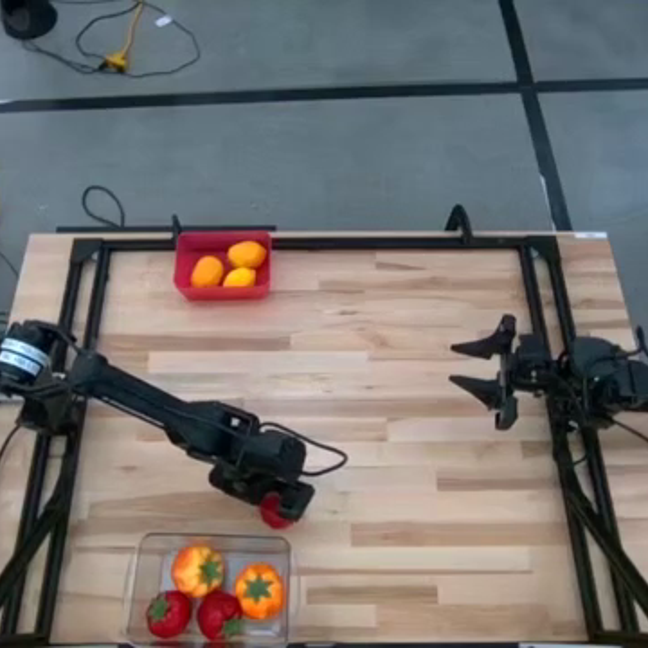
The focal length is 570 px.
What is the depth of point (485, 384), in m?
0.867
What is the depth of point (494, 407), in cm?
87.1
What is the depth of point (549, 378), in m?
0.854
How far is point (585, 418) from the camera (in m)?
0.913
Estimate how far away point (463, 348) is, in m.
0.921
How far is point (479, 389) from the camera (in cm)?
86.8
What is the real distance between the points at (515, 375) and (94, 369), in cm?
59.3
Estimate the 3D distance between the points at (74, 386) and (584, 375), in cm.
66.9
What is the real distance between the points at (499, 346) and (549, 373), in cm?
8.7
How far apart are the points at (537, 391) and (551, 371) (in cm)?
3.8
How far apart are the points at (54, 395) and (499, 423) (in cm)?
61.1
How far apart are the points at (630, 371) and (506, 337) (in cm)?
18.5
